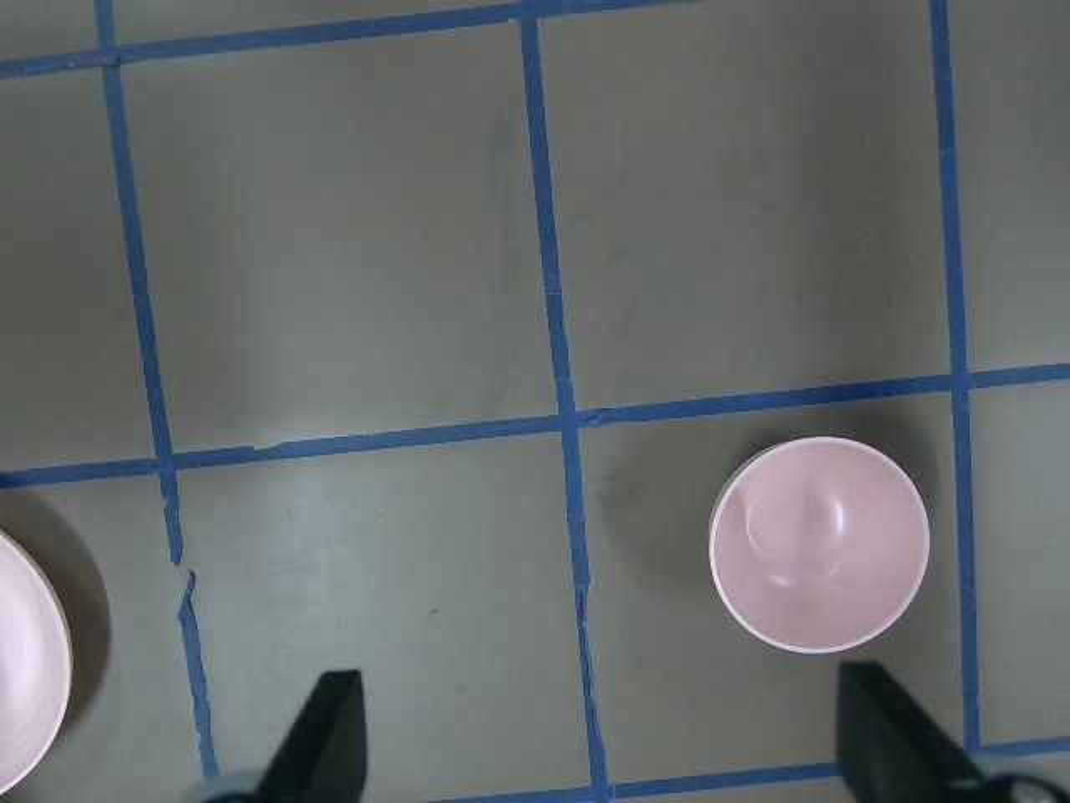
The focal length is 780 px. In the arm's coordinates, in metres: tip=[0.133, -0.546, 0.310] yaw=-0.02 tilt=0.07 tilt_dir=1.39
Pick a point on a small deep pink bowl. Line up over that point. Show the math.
Small deep pink bowl: at (820, 526)
Going straight down, the gripper lands at: (557, 480)
Error right in the image ~ 0.160 m
Error up in the image ~ -0.031 m
Image right, in the arm's axes = (cos(yaw), sin(yaw)) = (cos(-0.02), sin(-0.02)) = (1.000, -0.020)
Image up, in the arm's axes = (-sin(yaw), cos(yaw)) = (0.020, 1.000)
Move = error right * image right + error up * image up = 0.160 * (1.000, -0.020) + (-0.031) * (0.020, 1.000) = (0.159, -0.034) m
New position = tip + move = (0.133, -0.546) + (0.159, -0.034) = (0.292, -0.580) m
Length of the move = sqrt(0.159**2 + (-0.034)**2) = 0.163 m
Lined up before the move (within 0.02 m)? 0.163 >= 0.02, so no
